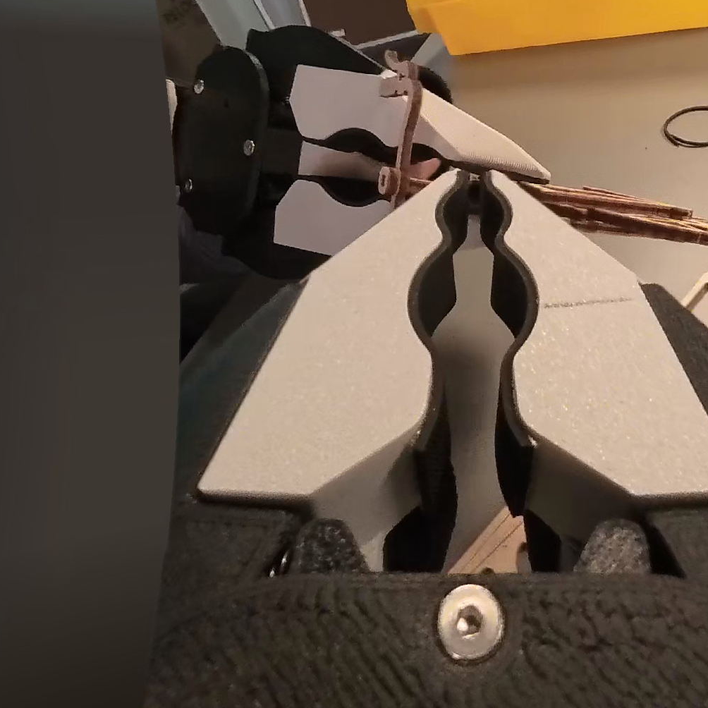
<question>How far does the camera sit from the spot at pixel <388, 180>? [cm] A rough figure will do.</question>
<answer>Approx. 15 cm.</answer>
<question>How far does the camera sit from the spot at pixel <373, 246>? [cm] A rough figure will do.</question>
<answer>Approx. 11 cm.</answer>
<question>How far does the camera sit from the spot at pixel <613, 285>? [cm] A rough figure will do.</question>
<answer>Approx. 9 cm.</answer>
<question>How far does the camera sit from the spot at pixel <327, 62>? [cm] A rough figure will do.</question>
<answer>Approx. 18 cm.</answer>
